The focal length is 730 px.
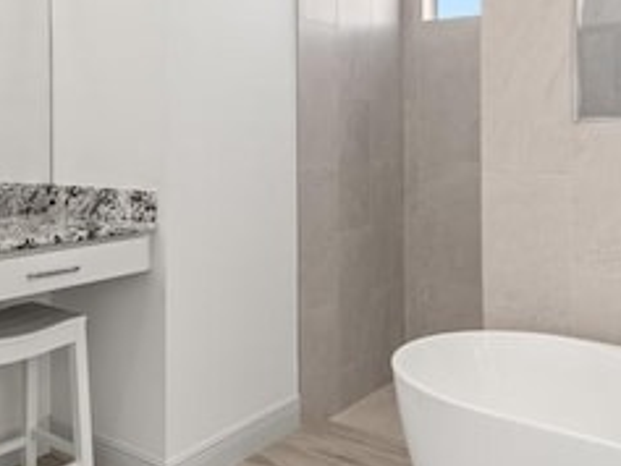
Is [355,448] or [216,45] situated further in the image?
[355,448]

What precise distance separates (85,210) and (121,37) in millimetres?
600

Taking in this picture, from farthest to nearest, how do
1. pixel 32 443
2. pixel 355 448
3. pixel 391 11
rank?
1. pixel 391 11
2. pixel 355 448
3. pixel 32 443

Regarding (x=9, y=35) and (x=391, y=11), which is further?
(x=391, y=11)

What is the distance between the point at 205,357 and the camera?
2.49 m

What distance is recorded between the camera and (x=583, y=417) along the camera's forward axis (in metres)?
2.19

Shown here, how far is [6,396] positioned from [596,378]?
1.85 meters

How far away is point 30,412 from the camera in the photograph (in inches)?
92.2

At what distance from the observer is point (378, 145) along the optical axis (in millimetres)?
3403

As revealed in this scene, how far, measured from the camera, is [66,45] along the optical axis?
2.42m

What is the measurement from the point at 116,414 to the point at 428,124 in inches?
77.6

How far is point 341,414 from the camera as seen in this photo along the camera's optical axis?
3.20m

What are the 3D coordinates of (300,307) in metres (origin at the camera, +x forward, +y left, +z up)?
(2.94, 0.06, -0.28)

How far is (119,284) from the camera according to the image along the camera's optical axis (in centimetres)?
240

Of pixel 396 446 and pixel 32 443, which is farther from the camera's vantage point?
pixel 396 446

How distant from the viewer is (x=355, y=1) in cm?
315

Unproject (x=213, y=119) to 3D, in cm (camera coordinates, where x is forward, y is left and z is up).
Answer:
(242, 34, 39)

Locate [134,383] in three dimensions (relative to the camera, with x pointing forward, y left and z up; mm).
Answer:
(2400, 586, -482)

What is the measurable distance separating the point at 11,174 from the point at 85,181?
0.27 metres

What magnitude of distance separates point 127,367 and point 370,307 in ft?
4.37

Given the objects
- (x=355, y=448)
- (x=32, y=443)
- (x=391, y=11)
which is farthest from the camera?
(x=391, y=11)

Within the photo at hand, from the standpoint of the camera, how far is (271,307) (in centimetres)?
278

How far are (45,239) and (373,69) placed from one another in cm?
185
